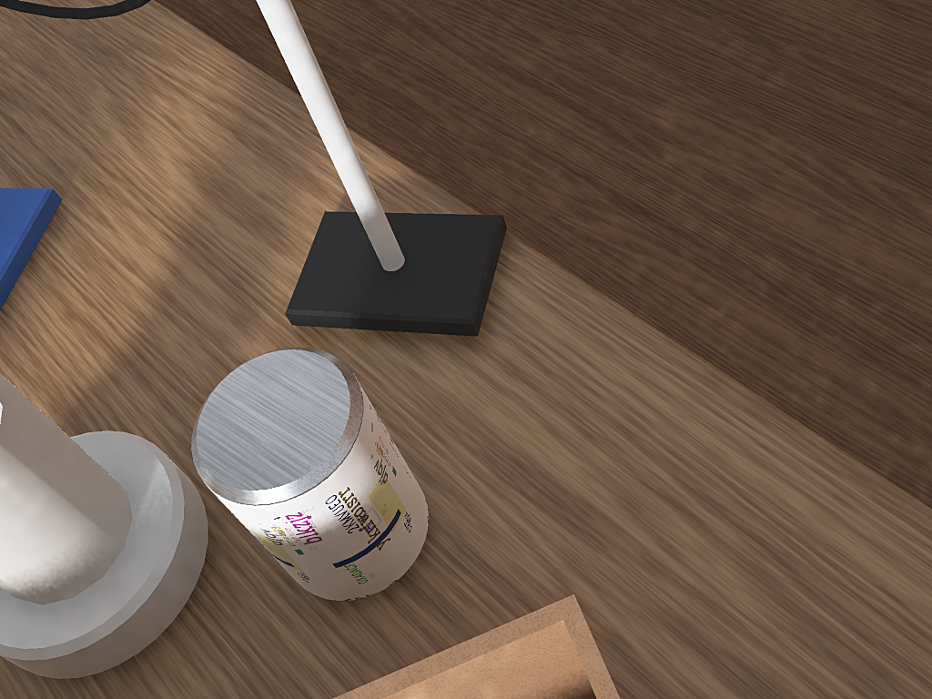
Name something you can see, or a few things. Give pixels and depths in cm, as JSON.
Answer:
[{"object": "can", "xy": [311, 472], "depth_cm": 40.6}]

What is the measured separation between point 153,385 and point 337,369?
20.8cm

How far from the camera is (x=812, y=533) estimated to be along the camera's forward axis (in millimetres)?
459

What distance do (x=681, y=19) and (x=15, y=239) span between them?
136.2 cm

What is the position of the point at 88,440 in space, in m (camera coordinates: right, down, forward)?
(-0.193, 0.047, 0.538)

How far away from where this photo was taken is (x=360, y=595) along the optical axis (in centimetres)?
48.4

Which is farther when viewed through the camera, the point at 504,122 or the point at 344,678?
the point at 504,122

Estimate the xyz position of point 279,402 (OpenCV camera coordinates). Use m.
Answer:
(-0.076, 0.022, 0.428)

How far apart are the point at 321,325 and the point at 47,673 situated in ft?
0.731

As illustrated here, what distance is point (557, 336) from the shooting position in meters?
0.550

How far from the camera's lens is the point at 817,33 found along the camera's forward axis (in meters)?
1.674

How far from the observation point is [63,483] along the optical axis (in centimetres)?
45.4

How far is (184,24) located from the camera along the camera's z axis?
2.603ft

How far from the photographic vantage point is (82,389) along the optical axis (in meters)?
0.608

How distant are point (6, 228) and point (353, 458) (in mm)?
387

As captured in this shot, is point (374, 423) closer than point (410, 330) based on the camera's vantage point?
Yes

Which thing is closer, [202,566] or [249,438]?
[249,438]

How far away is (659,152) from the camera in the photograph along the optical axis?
1609mm
